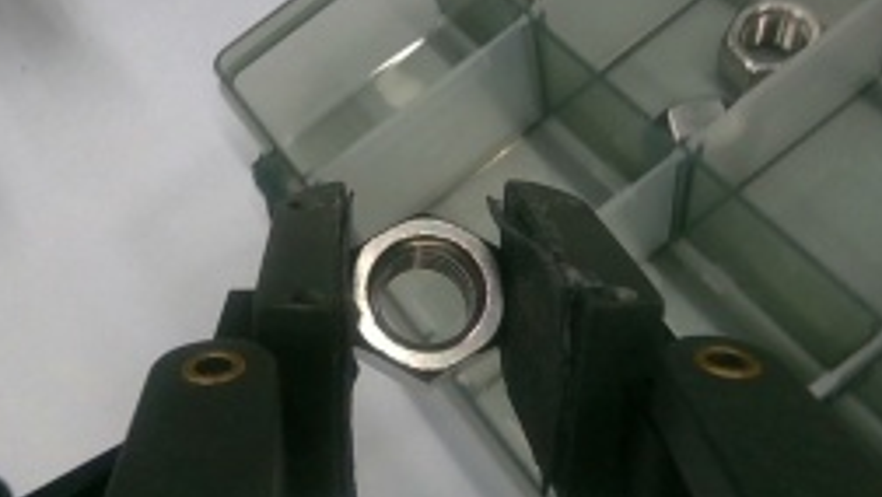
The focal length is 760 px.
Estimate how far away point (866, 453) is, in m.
0.061
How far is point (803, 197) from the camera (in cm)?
17.7
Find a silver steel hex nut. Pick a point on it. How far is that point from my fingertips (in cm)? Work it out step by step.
Where the fingertips would meet: at (430, 310), depth ~ 11.2 cm
Silver steel hex nut: at (425, 243), depth ~ 10.4 cm
Ahead = object depth - fingertip depth = 10.4 - 11.2 = -0.8 cm
Right of the fingertips ~ -0.1 cm
Down from the fingertips ~ -1.0 cm
Distance = sqrt(ahead**2 + right**2 + down**2) = sqrt((-0.8)**2 + (-0.1)**2 + (-1.0)**2) = 1.3 cm
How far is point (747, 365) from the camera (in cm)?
7.4
